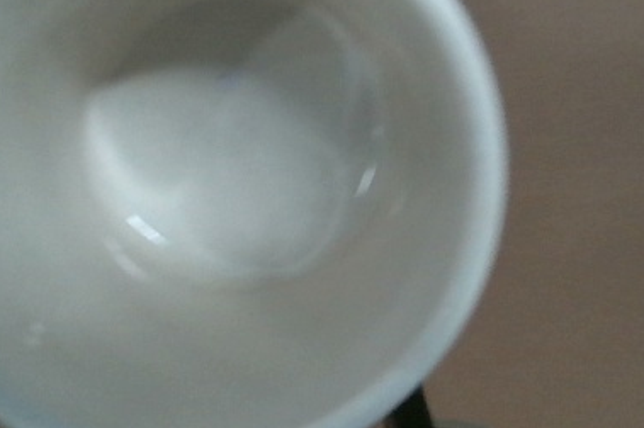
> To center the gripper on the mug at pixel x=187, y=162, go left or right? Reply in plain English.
Left.
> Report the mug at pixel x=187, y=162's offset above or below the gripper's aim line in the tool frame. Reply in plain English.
Estimate: 5.4 cm up.
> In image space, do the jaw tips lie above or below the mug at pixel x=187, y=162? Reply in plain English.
In the frame, the jaw tips are below the mug at pixel x=187, y=162.
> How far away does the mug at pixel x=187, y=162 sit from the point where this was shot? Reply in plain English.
Roughly 17.0 cm.
